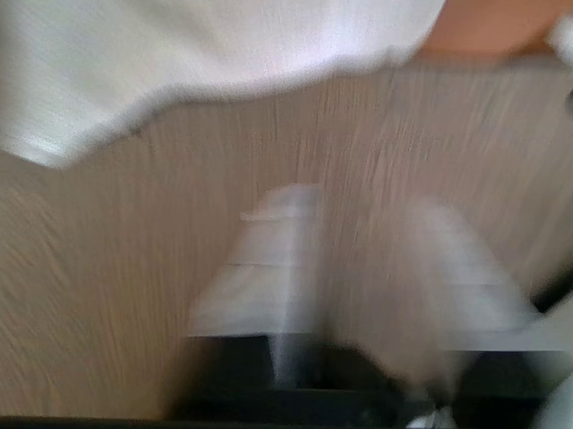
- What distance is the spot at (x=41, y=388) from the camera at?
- Close to 0.450 m.
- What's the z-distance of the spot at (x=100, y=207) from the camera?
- That's 0.404 m.
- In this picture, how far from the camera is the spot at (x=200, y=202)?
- The depth is 0.473 m.
